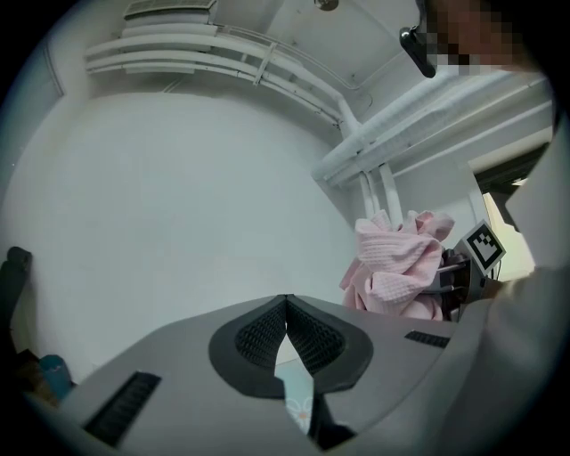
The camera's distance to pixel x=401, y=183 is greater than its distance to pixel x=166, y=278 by 35.1 cm.
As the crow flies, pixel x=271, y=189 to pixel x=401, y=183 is 108.5 cm.
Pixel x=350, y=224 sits 125.9 cm from the camera.
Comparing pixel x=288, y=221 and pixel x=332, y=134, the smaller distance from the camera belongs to pixel x=288, y=221.
